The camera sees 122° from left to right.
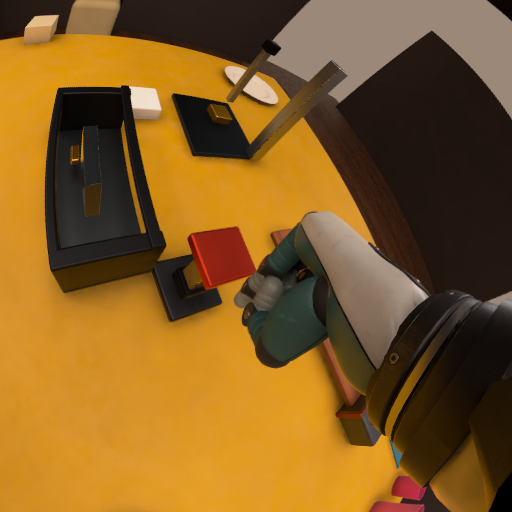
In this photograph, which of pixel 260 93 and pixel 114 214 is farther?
pixel 260 93

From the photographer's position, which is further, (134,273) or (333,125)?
(333,125)

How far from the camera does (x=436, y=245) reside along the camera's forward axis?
3.744 meters

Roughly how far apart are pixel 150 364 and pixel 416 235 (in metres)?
5.055

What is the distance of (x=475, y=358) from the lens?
0.113ft

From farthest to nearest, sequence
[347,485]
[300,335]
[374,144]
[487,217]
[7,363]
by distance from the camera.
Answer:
[374,144] → [487,217] → [347,485] → [7,363] → [300,335]

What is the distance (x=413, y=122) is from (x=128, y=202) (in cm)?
523.1

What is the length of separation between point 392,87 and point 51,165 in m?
5.659

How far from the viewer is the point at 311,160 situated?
2.273 feet

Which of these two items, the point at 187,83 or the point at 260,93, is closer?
the point at 187,83

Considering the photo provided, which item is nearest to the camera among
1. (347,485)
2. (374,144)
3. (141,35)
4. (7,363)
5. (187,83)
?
(7,363)

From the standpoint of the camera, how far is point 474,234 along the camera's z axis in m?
3.114

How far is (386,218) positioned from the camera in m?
3.293

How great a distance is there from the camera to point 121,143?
320 mm

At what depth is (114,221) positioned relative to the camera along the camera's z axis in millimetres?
277

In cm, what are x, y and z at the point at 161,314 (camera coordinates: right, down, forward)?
(-11.9, 7.4, 28.2)

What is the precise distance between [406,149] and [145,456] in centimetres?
528.5

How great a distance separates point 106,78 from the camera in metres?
0.354

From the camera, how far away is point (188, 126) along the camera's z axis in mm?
421

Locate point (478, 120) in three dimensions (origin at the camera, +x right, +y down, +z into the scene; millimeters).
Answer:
(4030, -2455, 2499)

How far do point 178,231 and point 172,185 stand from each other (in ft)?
0.278

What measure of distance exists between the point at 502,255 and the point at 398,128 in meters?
3.196

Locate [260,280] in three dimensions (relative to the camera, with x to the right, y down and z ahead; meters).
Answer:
(0.003, 0.017, 0.168)
